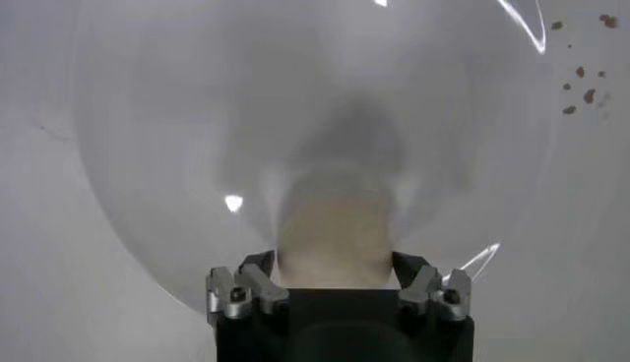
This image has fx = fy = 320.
Tell me the distance from the viewpoint to the spot at pixel (20, 311). Answer: 238 millimeters.
depth of the spot at pixel (68, 315) Answer: 241 millimeters.
What's the range from the camera to the spot at pixel (232, 113)? Answer: 225 millimeters.
